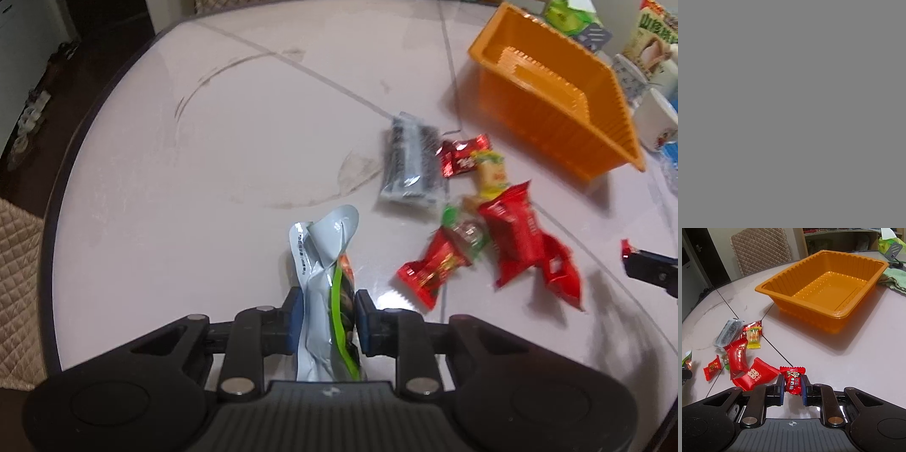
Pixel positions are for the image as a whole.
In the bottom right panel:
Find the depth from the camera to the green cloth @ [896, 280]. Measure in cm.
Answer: The picture puts the green cloth @ [896, 280] at a depth of 28.0 cm.
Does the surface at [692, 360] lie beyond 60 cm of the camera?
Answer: no
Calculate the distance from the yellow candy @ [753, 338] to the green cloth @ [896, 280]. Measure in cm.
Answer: The yellow candy @ [753, 338] and the green cloth @ [896, 280] are 36.6 cm apart.
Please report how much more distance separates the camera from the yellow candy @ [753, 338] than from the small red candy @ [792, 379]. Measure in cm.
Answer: Subtracting the depth of the small red candy @ [792, 379] from that of the yellow candy @ [753, 338] gives 13.6 cm.
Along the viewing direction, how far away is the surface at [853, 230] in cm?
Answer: The picture puts the surface at [853, 230] at a depth of 75.9 cm.
